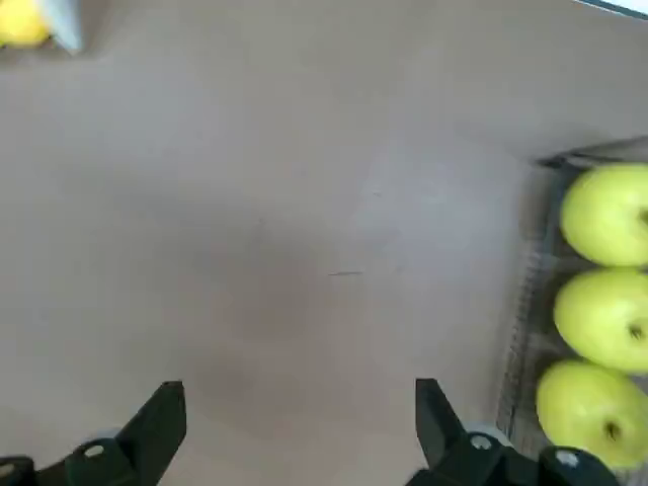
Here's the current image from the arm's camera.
[request] To come in line with the gripper, should the small round yellow-green apple at pixel (x=601, y=304) be moved right or left in this photo?
[reply] left
[request] Assuming the small round yellow-green apple at pixel (x=601, y=304) stays put, should the green apple at pixel (x=603, y=217) be carried down or up in the picture to reach it?
[reply] down
[request] Are the fingertips left or right of the green apple at pixel (x=603, y=217) from this viewpoint?
[reply] left
